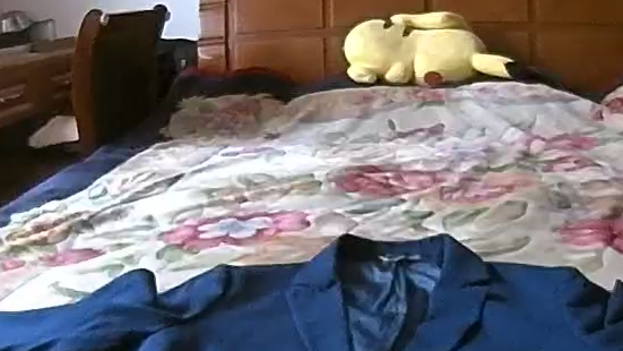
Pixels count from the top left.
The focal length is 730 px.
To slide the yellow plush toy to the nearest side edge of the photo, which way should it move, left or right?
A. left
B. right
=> B
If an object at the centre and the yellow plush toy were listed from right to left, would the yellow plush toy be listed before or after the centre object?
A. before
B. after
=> A
